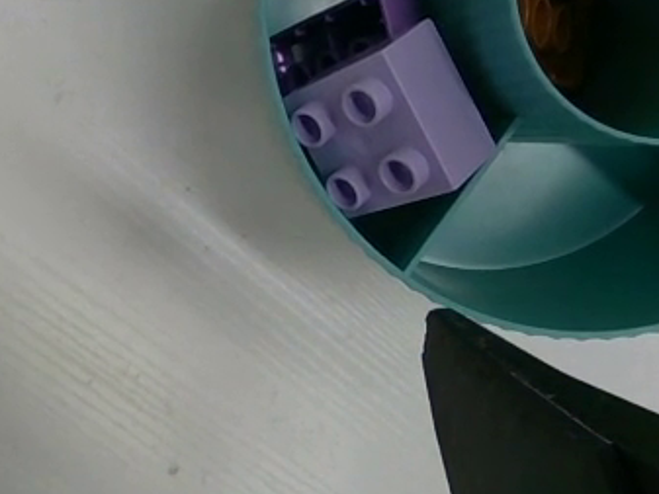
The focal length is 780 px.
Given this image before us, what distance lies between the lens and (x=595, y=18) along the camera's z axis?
0.734 ft

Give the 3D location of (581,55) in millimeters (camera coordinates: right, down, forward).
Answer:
(71, -55, 229)

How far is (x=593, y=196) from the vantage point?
249 millimetres

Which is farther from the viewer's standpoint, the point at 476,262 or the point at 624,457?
the point at 476,262

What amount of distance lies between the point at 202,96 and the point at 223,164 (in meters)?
0.02

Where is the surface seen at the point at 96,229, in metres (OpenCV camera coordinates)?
(-0.078, -0.006, 0.253)

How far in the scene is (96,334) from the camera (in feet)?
0.85

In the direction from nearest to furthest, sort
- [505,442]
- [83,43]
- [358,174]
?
[505,442]
[358,174]
[83,43]

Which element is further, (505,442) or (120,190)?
(120,190)

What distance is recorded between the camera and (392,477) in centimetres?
28.2

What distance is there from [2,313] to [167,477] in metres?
0.08

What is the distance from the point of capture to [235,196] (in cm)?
25.8

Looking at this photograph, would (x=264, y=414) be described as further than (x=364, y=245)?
Yes

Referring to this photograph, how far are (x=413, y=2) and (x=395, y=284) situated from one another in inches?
4.65

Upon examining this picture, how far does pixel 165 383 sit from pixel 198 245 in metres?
0.05

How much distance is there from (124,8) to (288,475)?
170mm

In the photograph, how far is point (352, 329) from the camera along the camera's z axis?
271 millimetres

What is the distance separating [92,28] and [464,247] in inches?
5.42

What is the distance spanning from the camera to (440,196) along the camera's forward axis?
0.17m

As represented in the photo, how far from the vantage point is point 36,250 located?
9.87 inches

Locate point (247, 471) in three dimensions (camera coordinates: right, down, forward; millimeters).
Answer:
(-29, 80, 274)

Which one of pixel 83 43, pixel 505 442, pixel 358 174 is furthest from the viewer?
pixel 83 43

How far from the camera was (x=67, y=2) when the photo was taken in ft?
0.79
